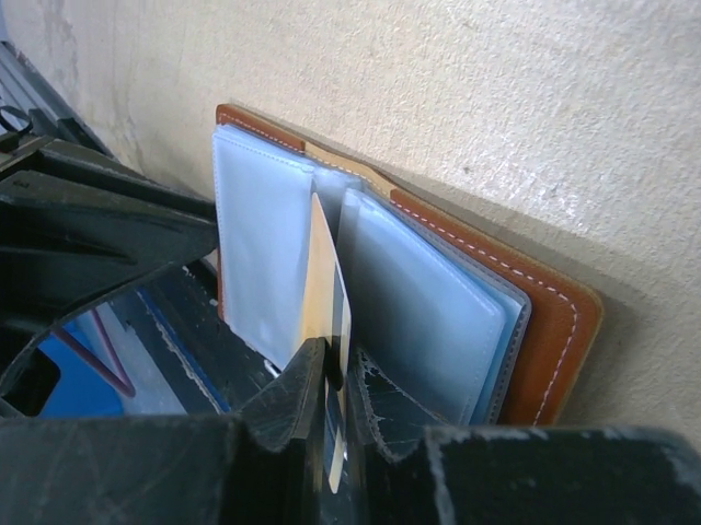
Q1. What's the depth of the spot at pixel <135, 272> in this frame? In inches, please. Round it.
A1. Somewhere near 8 in.

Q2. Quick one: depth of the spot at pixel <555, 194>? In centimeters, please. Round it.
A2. It's roughly 10 cm from the lens.

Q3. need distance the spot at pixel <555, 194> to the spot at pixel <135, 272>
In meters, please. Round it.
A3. I'd say 0.17 m.

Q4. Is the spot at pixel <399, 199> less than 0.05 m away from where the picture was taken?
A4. no

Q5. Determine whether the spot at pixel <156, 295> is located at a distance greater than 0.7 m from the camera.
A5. no

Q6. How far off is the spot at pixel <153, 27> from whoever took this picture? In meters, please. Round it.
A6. Close to 0.22 m.

